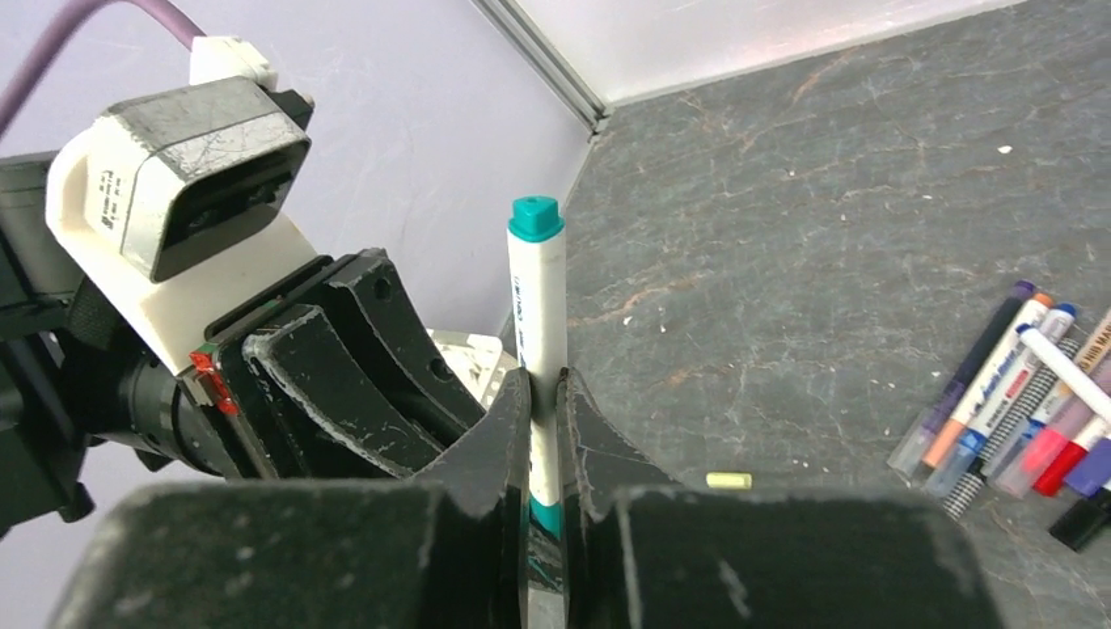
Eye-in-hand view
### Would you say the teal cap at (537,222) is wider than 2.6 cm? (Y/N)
N

